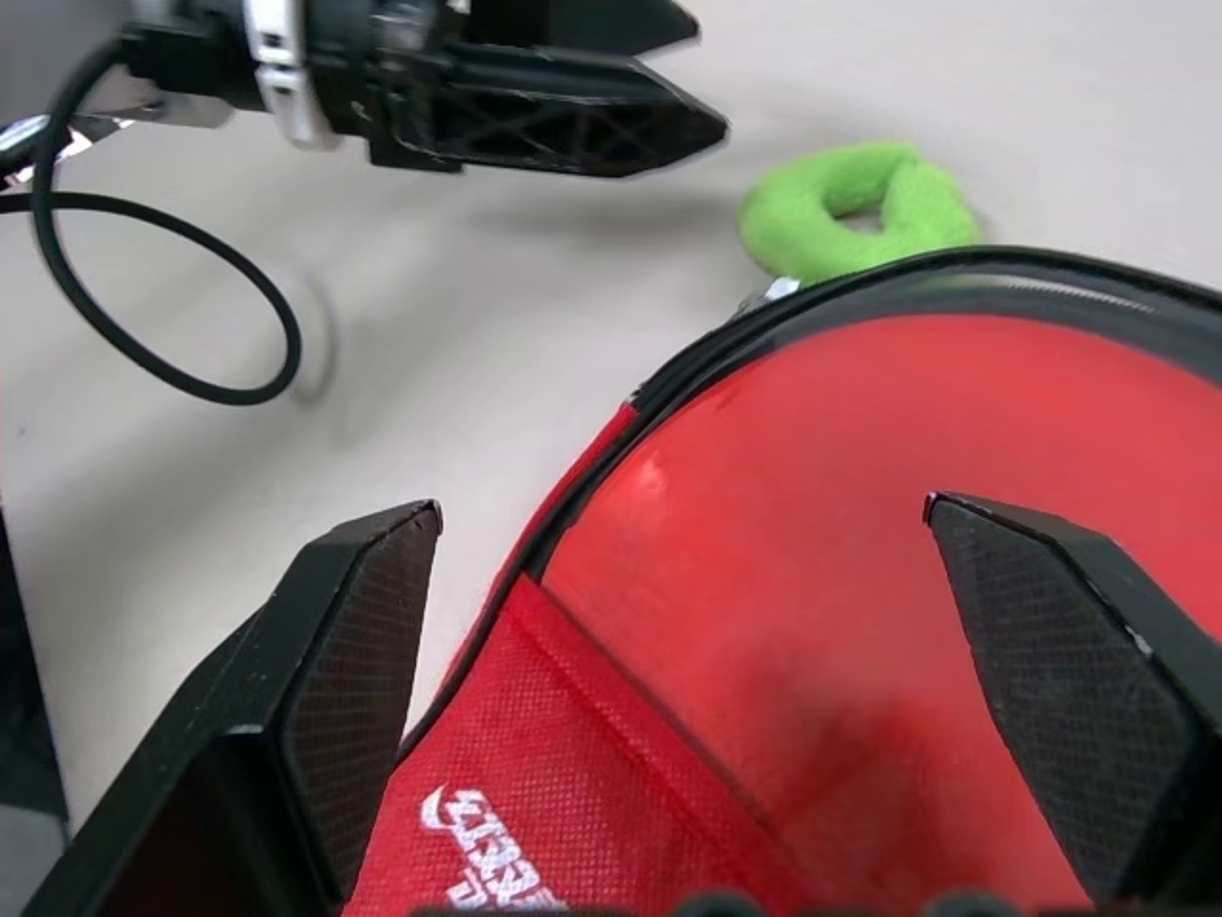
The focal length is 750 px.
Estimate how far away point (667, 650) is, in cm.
15.8
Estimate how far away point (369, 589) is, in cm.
7.8
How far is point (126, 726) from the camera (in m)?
0.208
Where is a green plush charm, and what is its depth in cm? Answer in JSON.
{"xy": [791, 228], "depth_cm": 22.6}
